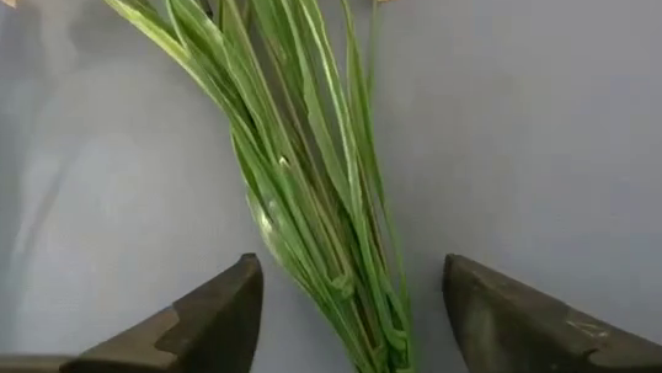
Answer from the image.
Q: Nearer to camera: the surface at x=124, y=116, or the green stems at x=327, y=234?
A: The green stems at x=327, y=234 is the nearer one.
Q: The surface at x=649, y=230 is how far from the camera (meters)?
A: 0.105 meters or so.
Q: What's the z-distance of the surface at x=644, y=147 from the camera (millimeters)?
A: The surface at x=644, y=147 sits about 109 millimeters away.
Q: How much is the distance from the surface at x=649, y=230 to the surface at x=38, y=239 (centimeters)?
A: Approximately 18.5 centimeters.
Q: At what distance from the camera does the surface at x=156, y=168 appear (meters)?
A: 0.130 meters from the camera.
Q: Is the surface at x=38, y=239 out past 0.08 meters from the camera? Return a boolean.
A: true
